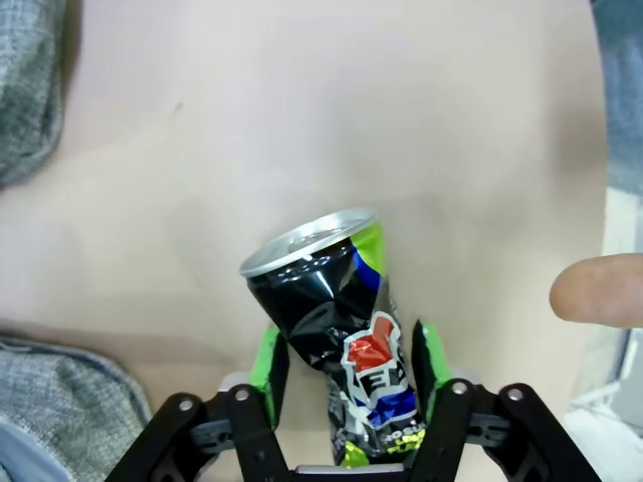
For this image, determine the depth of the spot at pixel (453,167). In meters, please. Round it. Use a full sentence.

Looking through the camera, the spot at pixel (453,167) is about 0.14 m away.

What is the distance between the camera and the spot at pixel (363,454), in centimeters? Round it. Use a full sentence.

The range from the camera to the spot at pixel (363,454) is 11 cm.

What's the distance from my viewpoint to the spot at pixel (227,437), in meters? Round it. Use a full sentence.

In camera coordinates, the spot at pixel (227,437) has a depth of 0.10 m.

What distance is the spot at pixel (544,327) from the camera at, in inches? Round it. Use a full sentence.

The range from the camera to the spot at pixel (544,327) is 6 in.

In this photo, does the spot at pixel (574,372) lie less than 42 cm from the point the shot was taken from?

Yes

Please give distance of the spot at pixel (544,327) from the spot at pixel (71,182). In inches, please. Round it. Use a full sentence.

The vector from the spot at pixel (544,327) to the spot at pixel (71,182) has a length of 10 in.

